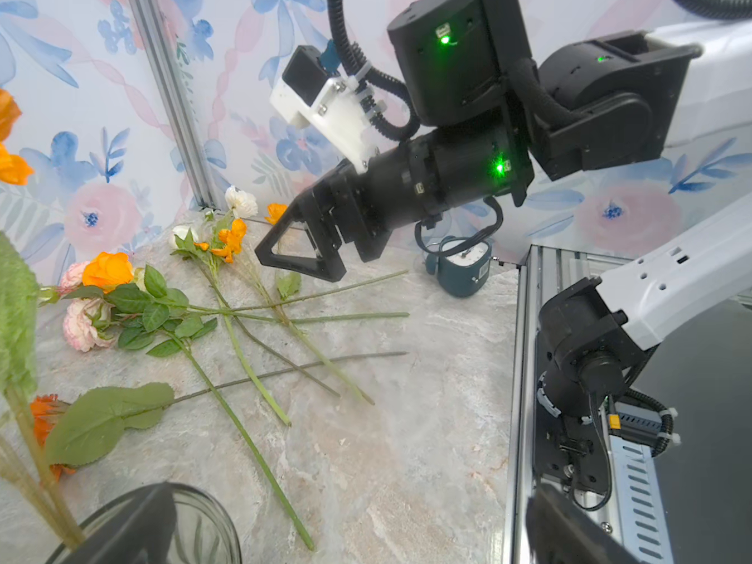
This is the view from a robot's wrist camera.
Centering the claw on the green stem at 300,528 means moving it 49 mm to the left and 277 mm down.
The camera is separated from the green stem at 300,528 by 369 mm.
